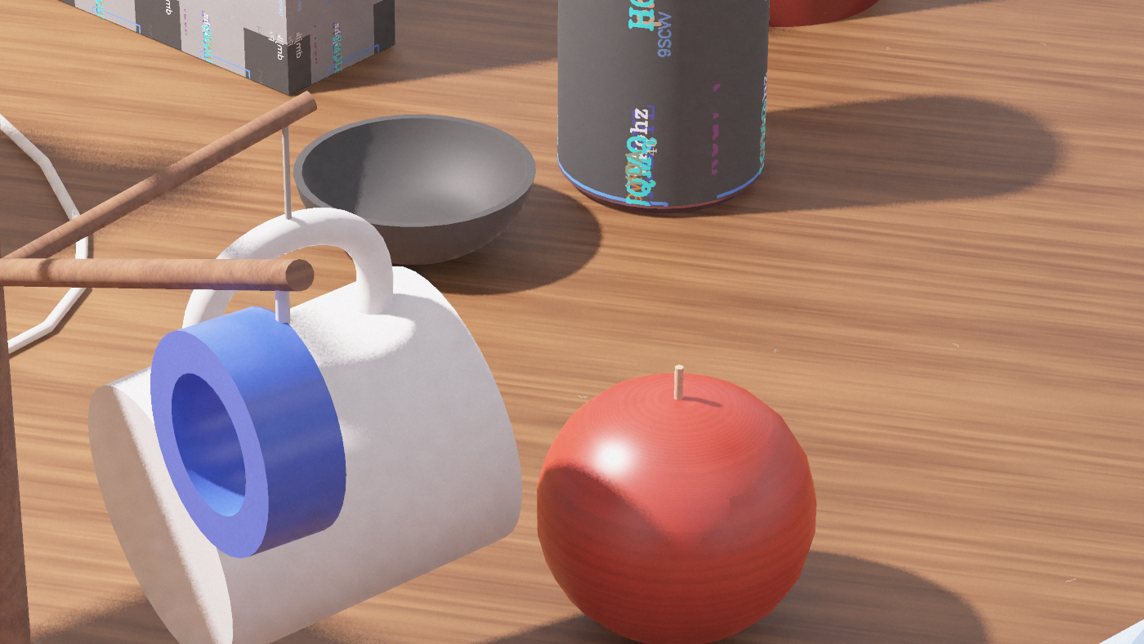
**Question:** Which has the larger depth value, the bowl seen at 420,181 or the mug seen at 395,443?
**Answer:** the bowl

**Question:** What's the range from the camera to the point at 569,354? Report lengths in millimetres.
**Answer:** 1277 mm

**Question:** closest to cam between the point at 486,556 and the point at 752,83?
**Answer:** the point at 486,556

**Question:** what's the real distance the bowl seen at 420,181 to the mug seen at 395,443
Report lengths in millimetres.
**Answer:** 342 mm

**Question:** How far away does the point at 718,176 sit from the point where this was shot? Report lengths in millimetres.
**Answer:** 1357 mm

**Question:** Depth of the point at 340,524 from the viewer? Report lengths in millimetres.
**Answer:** 1029 mm

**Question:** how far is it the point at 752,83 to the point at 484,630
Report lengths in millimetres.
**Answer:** 289 mm

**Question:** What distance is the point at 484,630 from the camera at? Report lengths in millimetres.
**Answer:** 1138 mm

